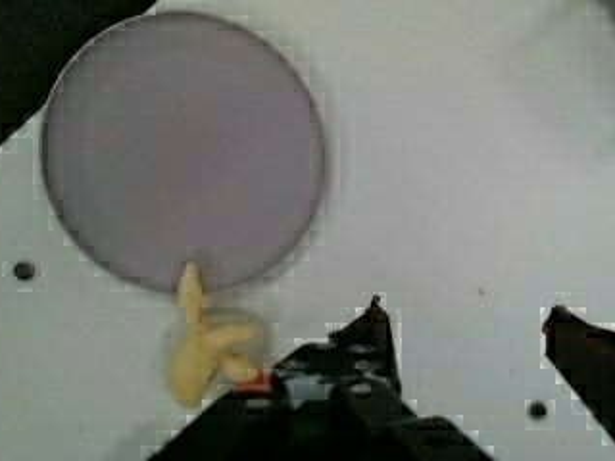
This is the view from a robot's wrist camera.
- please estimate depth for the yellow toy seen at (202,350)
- About 501 mm.
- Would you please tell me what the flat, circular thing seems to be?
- It looks like a plain grey-lilac plate or disc with a thin rim.
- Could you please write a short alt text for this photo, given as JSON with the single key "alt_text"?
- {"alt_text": "A wrist-camera view of a pale surface with a round grey-lilac disc, a small yellow object and a dark gripper."}
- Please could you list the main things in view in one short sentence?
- In view are a round greyish plate or disc, a small yellow toy-like object, dark gripper fingers, a black area in a corner and a pale surface with dark holes or dots.
